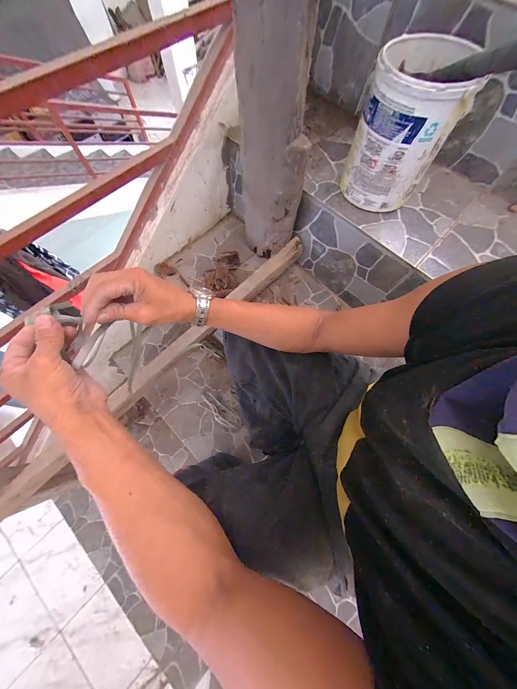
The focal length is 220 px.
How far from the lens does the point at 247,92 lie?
0.41 meters

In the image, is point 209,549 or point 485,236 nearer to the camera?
point 209,549

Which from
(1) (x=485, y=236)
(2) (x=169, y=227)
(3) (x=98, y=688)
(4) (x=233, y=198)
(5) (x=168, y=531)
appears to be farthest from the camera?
(3) (x=98, y=688)

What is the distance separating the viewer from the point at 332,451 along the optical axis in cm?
40.0

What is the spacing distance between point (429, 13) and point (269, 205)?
1.592 feet

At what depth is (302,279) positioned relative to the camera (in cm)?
71.4

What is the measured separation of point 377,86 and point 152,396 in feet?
3.06

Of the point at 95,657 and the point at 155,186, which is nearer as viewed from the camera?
the point at 155,186

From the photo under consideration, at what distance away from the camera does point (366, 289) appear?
60.0 cm

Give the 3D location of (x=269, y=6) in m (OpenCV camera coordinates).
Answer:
(0.015, -0.458, 0.299)

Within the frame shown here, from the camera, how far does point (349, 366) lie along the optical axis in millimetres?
445

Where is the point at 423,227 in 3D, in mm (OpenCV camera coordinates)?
(378, -267, 504)

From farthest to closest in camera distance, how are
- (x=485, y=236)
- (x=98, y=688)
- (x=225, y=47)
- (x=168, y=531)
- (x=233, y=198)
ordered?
(x=98, y=688), (x=233, y=198), (x=485, y=236), (x=225, y=47), (x=168, y=531)

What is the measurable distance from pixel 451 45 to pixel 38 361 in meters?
0.78

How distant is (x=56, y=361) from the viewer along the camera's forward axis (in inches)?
9.70

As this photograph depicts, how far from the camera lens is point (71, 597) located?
44.96 inches

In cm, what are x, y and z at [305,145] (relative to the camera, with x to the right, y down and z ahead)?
(8.8, -37.2, 41.2)

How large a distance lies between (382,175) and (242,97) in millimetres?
311

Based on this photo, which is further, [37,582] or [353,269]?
[37,582]

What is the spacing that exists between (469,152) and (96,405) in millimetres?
886

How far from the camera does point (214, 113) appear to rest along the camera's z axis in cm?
52.9

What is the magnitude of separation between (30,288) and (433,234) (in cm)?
128.7

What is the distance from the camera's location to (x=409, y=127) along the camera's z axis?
367 millimetres
